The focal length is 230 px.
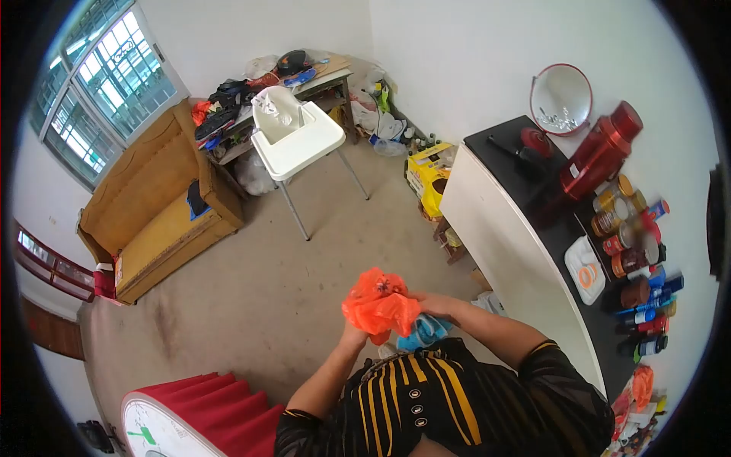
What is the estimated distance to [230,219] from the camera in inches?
54.39

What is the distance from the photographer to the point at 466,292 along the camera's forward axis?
126.0cm

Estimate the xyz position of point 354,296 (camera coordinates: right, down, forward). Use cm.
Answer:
(-2.9, 13.3, 40.6)

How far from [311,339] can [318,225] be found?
2.504 feet

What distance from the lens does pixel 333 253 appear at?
1.480 m

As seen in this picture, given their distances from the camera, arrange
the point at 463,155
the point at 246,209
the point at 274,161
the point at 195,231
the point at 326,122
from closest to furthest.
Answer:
the point at 463,155, the point at 274,161, the point at 326,122, the point at 195,231, the point at 246,209

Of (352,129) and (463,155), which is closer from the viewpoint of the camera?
(463,155)

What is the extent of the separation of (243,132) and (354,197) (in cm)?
90.9

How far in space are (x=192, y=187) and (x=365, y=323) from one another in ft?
5.473

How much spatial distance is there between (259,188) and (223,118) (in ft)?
1.948

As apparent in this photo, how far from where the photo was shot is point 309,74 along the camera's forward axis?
1212 mm

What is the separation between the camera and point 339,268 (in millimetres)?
1446

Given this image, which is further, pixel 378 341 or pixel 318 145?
pixel 318 145

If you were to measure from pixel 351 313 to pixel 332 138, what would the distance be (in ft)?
2.687

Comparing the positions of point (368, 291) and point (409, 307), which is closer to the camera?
point (409, 307)

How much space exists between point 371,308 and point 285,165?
0.771 meters

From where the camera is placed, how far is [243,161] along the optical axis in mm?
1537

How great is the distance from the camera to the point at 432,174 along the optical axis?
1293 millimetres

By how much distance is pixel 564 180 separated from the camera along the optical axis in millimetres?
637

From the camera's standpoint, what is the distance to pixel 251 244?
5.111 feet

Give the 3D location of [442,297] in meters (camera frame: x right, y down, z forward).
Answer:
(0.138, 0.142, 0.415)

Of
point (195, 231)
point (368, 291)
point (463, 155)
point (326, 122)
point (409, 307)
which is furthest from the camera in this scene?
point (195, 231)

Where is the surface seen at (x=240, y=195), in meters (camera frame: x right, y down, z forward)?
(-0.990, -0.208, 1.578)
